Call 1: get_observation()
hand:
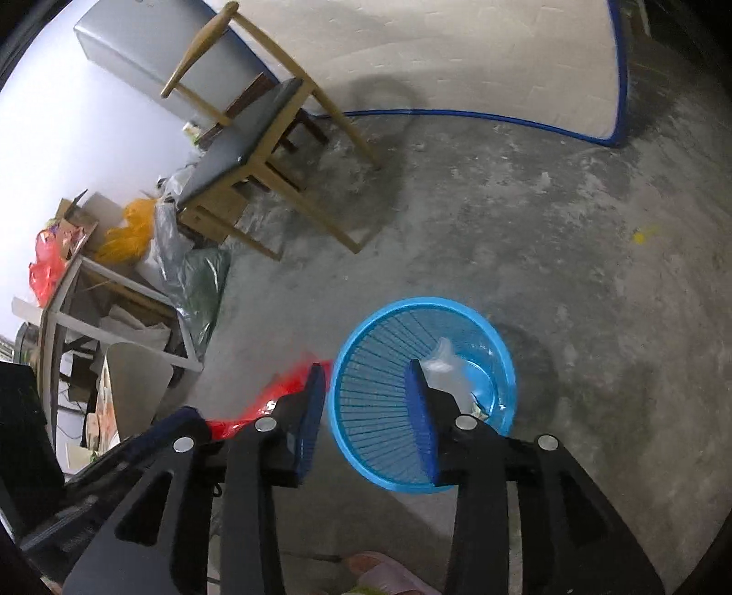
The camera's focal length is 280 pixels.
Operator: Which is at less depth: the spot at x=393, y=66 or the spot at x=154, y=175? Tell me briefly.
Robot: Closer: the spot at x=393, y=66
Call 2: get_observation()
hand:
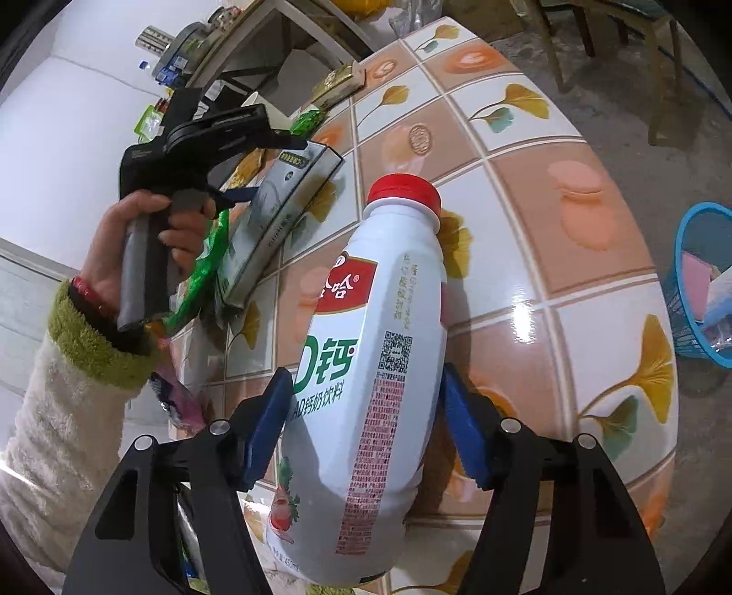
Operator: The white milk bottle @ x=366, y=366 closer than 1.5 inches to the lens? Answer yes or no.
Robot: No.
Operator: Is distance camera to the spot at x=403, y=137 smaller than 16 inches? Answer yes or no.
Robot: Yes.
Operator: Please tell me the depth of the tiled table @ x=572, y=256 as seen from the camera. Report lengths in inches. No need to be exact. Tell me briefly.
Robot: Looks like 4 inches.
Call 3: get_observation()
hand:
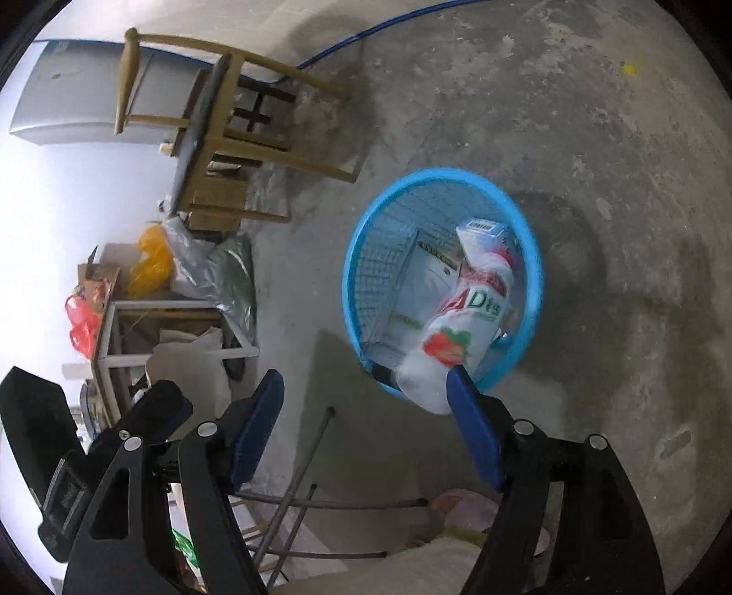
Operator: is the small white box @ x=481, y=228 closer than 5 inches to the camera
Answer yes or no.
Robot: No.
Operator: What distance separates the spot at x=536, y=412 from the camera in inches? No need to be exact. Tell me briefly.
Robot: It's roughly 15 inches from the lens.
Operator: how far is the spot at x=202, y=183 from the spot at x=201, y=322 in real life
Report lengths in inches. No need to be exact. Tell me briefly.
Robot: roughly 32 inches
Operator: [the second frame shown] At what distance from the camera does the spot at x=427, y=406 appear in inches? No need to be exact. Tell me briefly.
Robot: Estimated at 4 inches.
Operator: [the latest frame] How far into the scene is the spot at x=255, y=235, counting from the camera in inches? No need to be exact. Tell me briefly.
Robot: The camera is 46 inches from the spot at x=255, y=235.
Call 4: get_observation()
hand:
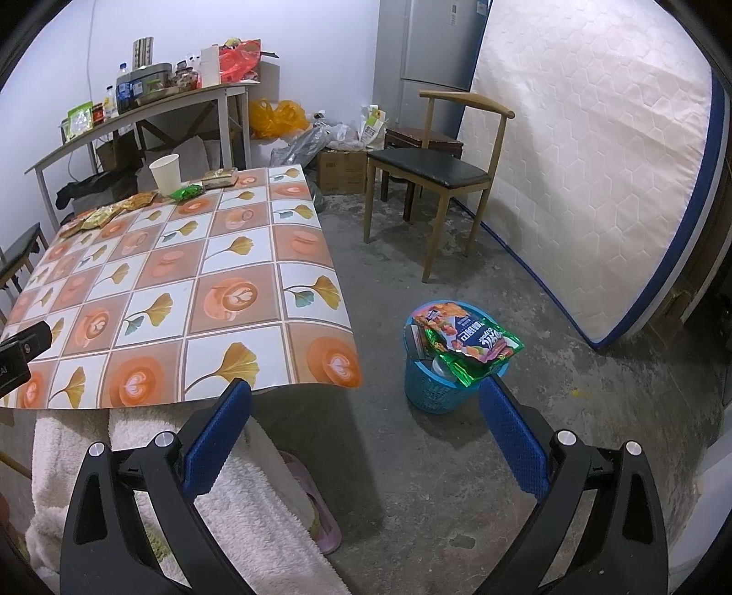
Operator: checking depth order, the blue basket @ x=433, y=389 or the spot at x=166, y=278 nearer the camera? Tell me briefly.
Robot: the spot at x=166, y=278
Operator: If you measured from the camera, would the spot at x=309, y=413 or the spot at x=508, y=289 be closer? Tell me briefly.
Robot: That's the spot at x=309, y=413.
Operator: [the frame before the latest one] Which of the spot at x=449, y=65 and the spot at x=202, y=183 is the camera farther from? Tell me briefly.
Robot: The spot at x=202, y=183 is further.
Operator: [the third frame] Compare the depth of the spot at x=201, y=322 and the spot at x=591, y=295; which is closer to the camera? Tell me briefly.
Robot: Looks like the spot at x=591, y=295.
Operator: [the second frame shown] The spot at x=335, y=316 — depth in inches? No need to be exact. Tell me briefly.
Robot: Around 4 inches.
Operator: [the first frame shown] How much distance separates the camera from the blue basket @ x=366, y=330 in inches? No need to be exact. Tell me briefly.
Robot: About 16 inches.
